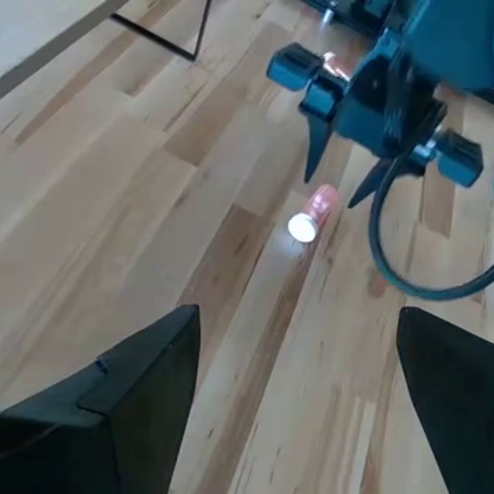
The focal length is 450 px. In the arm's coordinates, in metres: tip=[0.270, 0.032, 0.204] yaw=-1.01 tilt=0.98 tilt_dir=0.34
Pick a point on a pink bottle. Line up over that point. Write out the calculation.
Pink bottle: at (306, 224)
Where the gripper would land: (180, 463)
Gap right in the picture ~ 0.093 m
Gap up in the picture ~ 0.204 m
Picture right, in the arm's axes = (cos(yaw), sin(yaw)) = (cos(-1.01), sin(-1.01)) = (0.532, -0.847)
Picture up, in the arm's axes = (-sin(yaw), cos(yaw)) = (0.847, 0.532)
Move = gap right * picture right + gap up * picture up = 0.093 * (0.532, -0.847) + 0.204 * (0.847, 0.532) = (0.222, 0.030) m
Target = tip + move = (0.270, 0.032) + (0.222, 0.030) = (0.492, 0.062) m
Distance to move = sqrt(0.222**2 + 0.030**2) = 0.224 m
Lined up before moving (within 0.02 m)? 0.224 >= 0.02, so no
